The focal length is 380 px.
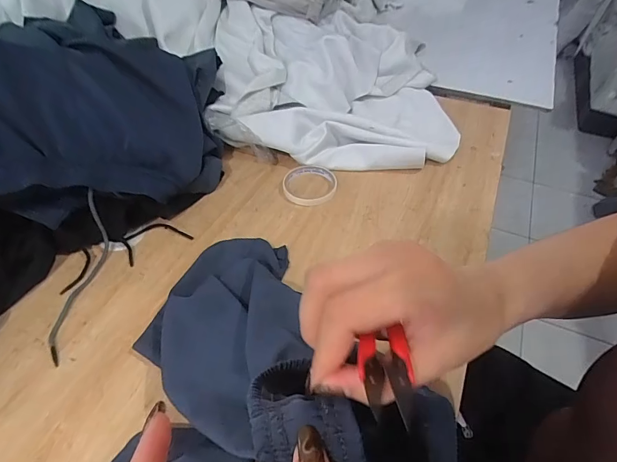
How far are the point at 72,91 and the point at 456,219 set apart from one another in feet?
1.853

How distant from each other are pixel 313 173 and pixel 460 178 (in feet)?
0.818

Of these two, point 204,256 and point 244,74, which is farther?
point 244,74

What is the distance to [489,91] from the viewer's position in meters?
1.960

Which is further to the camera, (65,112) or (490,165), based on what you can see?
(490,165)

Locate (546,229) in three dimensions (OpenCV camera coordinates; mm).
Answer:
(1104, -8, 1752)

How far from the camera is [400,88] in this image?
0.826 meters

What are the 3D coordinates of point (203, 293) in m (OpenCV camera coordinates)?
(-0.125, 0.074, 0.450)

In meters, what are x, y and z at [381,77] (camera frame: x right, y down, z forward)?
(0.160, -0.335, 0.818)

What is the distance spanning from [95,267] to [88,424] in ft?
0.689

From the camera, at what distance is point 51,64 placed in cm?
50.5

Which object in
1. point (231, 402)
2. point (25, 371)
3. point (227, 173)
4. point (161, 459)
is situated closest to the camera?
point (161, 459)

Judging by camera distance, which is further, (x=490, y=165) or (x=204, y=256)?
(x=490, y=165)

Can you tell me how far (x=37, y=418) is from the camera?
15.34 inches

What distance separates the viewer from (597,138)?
2021 millimetres

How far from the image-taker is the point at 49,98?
470 millimetres

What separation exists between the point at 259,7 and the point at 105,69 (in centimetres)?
38.3

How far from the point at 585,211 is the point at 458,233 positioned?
4.792 feet

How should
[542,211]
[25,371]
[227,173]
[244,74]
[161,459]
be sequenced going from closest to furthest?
[161,459]
[25,371]
[227,173]
[244,74]
[542,211]

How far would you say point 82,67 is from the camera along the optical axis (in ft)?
1.735

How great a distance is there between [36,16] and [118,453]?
79.1cm

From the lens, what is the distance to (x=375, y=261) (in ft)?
0.595

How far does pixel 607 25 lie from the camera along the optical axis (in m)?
2.088
